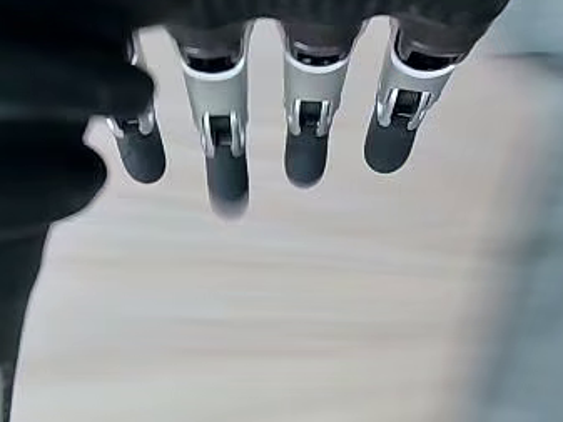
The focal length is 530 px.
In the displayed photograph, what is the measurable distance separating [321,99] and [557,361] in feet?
1.933

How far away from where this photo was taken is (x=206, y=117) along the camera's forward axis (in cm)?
15.7

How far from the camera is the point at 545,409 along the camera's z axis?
0.629 m

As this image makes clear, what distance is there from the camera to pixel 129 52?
67mm

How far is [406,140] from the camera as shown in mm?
182

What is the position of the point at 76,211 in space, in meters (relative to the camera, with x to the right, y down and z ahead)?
(-0.024, 0.000, 0.061)

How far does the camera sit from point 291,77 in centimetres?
16.1

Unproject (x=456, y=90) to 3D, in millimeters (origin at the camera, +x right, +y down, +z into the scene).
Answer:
(180, -121, 604)

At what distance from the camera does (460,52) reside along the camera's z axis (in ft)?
0.443

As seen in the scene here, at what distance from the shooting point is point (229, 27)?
0.329 feet

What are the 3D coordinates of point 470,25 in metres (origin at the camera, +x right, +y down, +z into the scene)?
(0.033, -0.033, 0.107)

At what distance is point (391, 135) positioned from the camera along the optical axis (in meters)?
0.177

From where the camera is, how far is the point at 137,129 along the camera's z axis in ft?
0.473

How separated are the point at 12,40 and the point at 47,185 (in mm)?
15
